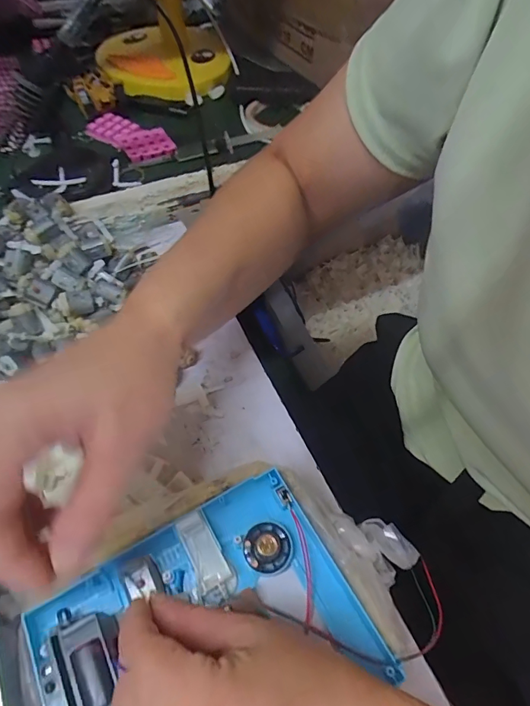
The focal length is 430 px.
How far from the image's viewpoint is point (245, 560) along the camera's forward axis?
26.1 cm

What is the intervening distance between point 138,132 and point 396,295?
2.434 feet

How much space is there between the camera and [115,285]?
39.1 centimetres

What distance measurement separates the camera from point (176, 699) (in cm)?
15.7

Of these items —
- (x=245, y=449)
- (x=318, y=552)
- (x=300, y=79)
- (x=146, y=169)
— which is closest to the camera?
(x=318, y=552)

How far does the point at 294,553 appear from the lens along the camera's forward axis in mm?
262

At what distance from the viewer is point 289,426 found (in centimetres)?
34.5

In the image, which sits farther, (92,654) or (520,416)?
(520,416)

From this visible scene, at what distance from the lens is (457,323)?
257 mm

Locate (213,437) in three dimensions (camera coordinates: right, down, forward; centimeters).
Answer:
(-4.1, 6.7, 33.9)

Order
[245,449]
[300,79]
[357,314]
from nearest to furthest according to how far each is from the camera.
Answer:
[245,449] → [300,79] → [357,314]

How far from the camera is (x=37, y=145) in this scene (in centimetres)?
51.3

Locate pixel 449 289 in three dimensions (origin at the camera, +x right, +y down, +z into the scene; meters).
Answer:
(0.112, -0.039, 0.261)

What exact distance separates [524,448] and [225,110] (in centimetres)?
57.5

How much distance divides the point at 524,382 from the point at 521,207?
87 mm

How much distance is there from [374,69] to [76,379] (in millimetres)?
244

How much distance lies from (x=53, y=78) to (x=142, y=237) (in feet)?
1.179

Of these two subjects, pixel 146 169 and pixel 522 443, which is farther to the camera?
pixel 146 169

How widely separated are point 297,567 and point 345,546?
3.2 cm

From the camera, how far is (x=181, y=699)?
0.156 meters

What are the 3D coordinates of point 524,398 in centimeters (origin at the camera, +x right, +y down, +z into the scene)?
(13.7, 2.4, 22.7)

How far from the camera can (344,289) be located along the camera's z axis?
1.090 metres

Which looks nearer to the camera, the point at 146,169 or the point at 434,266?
the point at 434,266
